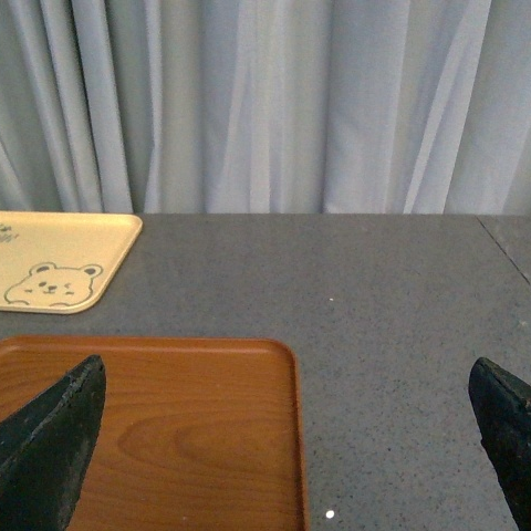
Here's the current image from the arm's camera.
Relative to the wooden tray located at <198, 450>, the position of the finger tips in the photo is higher.
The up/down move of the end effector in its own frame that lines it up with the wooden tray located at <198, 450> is 226 mm down.
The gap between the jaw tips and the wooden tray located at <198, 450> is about 277 mm.
